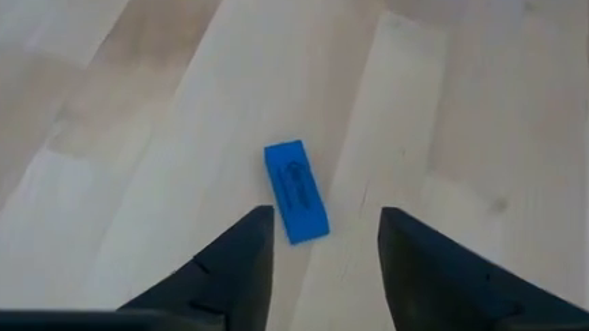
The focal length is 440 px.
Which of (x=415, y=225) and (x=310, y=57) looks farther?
(x=310, y=57)

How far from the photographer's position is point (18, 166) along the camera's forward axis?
0.204 metres

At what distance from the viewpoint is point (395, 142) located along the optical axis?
0.242 metres

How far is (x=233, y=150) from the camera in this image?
22.5 centimetres

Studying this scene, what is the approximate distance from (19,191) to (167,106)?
0.079 meters

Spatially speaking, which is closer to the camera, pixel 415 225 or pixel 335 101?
pixel 415 225

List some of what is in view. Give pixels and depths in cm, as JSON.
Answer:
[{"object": "blue eraser", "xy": [295, 191], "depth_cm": 21.7}]

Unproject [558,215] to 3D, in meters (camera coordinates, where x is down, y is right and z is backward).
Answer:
(0.027, 0.144, -0.242)

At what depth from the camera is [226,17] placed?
10.01 inches

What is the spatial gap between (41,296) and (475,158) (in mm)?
225

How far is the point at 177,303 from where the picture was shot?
6.2 cm

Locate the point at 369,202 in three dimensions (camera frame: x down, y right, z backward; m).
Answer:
(0.019, 0.038, -0.227)

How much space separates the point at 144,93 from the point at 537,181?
0.221 meters

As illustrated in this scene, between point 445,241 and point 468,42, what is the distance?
227 millimetres

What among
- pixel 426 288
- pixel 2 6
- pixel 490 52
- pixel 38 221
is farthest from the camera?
pixel 490 52

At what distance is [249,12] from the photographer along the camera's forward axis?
25.8 centimetres

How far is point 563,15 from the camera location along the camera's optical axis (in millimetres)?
301

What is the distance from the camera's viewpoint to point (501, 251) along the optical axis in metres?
0.229
